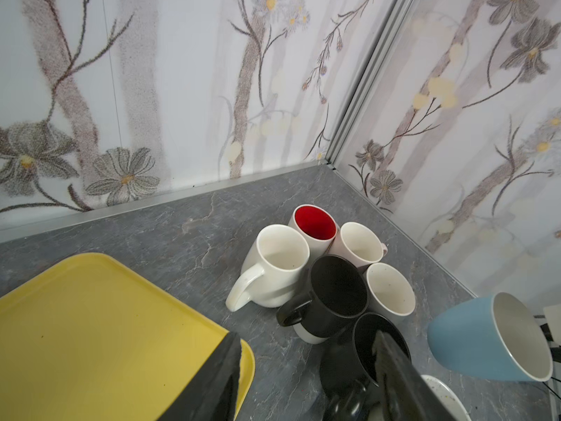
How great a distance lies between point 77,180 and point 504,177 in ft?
2.759

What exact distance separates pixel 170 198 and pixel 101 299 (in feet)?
0.636

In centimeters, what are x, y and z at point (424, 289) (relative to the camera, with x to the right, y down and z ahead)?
(32.4, 16.7, 49.1)

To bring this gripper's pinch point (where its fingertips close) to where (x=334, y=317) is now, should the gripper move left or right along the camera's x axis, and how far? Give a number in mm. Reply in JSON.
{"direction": "right", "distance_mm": 54}

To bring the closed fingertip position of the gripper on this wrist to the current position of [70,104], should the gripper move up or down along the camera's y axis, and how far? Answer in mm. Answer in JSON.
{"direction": "up", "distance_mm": 175}

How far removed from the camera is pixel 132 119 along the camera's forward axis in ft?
1.254

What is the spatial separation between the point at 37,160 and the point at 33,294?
0.160 meters

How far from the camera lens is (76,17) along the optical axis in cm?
28.8

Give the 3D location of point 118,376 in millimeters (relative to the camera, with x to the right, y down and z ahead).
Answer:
(-165, 161, 269)

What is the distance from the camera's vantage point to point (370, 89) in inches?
26.45

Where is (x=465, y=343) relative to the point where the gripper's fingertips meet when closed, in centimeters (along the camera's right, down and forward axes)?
(20.1, 9.3, 15.1)

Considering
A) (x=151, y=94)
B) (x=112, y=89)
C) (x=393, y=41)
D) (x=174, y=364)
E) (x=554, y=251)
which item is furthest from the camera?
(x=393, y=41)

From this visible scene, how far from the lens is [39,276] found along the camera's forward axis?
305 mm

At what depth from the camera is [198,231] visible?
16.86 inches

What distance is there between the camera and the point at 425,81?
568 mm

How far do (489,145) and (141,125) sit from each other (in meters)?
0.725

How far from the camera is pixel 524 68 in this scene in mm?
430

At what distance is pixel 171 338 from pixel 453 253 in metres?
0.705

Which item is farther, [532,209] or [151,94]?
[532,209]

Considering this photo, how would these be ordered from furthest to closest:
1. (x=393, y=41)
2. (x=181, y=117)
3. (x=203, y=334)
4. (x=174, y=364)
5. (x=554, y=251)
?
(x=393, y=41)
(x=554, y=251)
(x=181, y=117)
(x=203, y=334)
(x=174, y=364)

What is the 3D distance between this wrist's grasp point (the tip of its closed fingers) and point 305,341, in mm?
284

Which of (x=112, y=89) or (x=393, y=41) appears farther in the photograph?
(x=393, y=41)

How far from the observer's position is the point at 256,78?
18.66 inches

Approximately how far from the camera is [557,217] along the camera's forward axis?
1.466 ft

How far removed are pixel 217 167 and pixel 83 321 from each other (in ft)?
1.091

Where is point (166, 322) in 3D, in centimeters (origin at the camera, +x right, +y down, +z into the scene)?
(-13.9, 13.0, 31.4)
